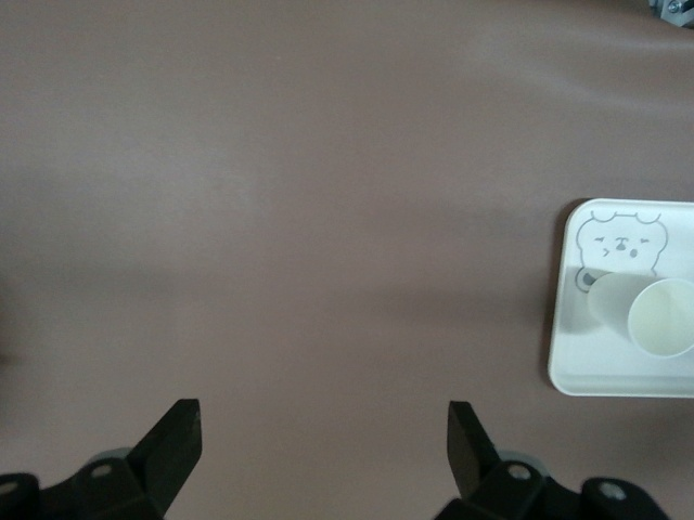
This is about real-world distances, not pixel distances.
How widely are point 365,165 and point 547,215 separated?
20.2 cm

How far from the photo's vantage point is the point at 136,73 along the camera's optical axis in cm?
41.1

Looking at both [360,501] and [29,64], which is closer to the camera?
[29,64]

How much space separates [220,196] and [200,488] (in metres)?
0.336

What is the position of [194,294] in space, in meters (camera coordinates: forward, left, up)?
(0.448, 0.166, -0.031)

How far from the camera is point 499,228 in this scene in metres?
0.449

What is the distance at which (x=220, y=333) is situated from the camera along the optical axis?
17.94 inches

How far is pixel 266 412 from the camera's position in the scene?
47.2 centimetres

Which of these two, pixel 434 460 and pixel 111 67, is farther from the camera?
pixel 434 460

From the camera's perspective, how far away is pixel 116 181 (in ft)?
1.399

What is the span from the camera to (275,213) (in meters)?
0.438

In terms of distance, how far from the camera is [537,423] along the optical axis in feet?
1.599

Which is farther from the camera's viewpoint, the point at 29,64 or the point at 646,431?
the point at 646,431

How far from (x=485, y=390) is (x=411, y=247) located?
0.614 ft

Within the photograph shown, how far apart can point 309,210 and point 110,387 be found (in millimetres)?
295

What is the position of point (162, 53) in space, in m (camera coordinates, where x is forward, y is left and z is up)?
(0.409, 0.185, 0.208)

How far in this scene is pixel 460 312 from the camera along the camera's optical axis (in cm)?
46.2

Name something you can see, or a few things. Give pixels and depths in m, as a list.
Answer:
- tray (575, 374): 0.476 m
